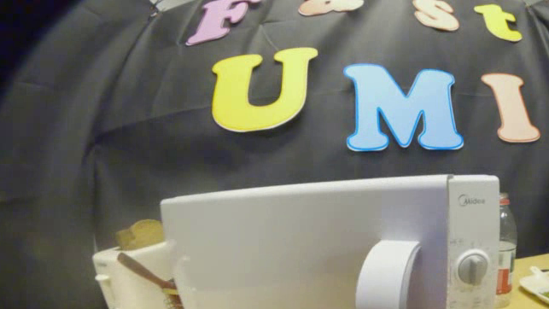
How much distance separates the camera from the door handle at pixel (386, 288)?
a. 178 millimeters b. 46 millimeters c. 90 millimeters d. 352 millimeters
c
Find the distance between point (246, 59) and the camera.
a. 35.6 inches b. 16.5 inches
a
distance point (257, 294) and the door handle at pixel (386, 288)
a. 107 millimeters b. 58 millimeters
a
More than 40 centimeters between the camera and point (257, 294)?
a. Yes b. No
b
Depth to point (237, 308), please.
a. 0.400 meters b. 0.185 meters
b
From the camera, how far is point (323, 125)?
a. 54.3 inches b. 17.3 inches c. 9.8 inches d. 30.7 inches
d
